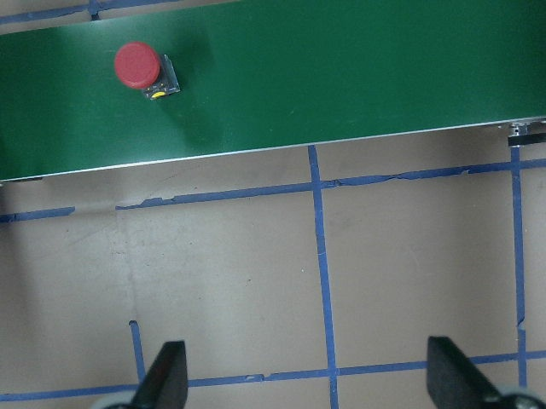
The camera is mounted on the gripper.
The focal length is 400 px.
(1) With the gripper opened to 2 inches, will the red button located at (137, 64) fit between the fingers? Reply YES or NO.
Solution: YES
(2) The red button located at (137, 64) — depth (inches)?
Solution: 14.0
